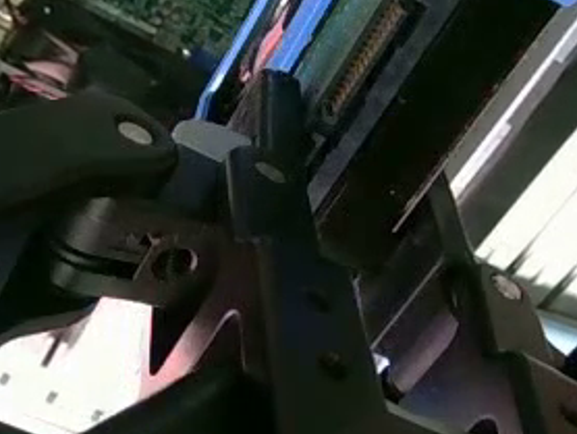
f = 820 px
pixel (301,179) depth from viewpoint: 0.12 meters
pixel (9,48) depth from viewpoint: 0.35 meters
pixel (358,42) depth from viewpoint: 0.14 meters
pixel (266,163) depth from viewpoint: 0.12 meters
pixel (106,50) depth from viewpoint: 0.40 meters
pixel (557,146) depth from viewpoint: 0.33 meters
